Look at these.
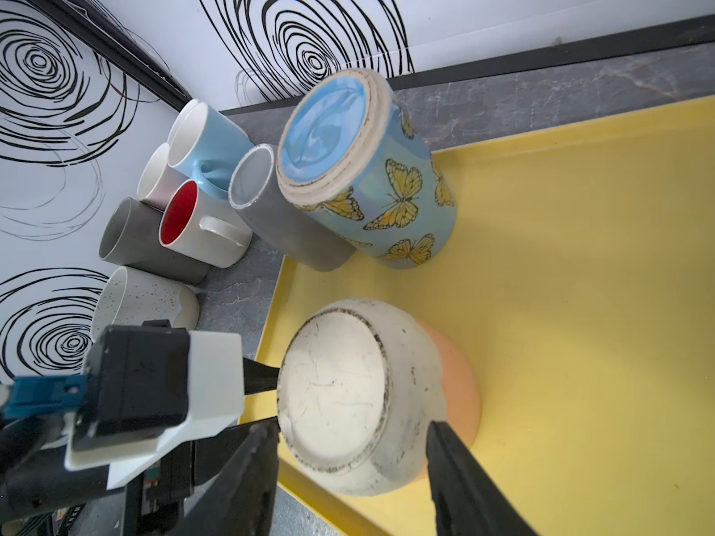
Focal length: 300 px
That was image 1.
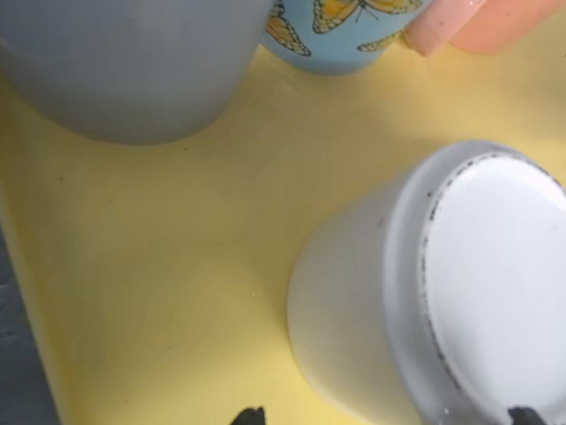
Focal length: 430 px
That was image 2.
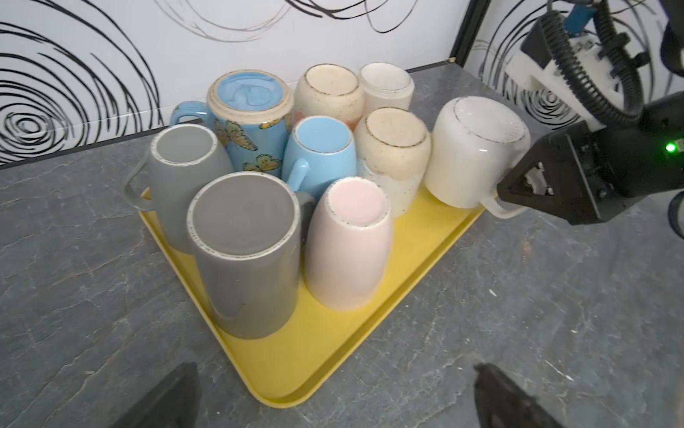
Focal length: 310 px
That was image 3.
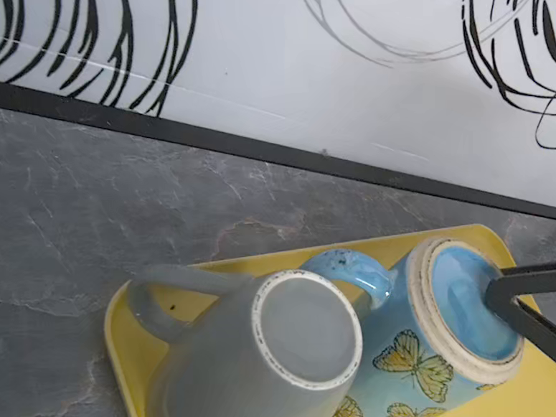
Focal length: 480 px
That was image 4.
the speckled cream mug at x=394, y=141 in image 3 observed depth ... 0.31 metres
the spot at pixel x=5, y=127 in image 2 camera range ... 0.16 metres
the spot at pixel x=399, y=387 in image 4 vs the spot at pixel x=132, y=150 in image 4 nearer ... the spot at pixel x=399, y=387 in image 4
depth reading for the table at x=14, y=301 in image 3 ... 0.27 metres
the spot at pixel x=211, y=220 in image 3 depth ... 0.21 metres
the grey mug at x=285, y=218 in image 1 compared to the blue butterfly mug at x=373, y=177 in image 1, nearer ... the blue butterfly mug
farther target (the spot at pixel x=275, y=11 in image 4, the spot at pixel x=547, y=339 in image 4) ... the spot at pixel x=275, y=11 in image 4
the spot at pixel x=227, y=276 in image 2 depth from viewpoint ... 0.17 metres
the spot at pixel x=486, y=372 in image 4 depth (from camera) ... 0.22 metres
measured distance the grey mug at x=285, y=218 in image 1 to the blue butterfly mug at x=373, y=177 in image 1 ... 0.09 metres
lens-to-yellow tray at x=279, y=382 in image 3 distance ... 0.26 metres
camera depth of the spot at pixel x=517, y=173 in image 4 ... 0.55 metres
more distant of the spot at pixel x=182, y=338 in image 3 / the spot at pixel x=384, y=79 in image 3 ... the spot at pixel x=384, y=79 in image 3
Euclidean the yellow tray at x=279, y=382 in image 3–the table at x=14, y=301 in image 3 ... 0.24 metres
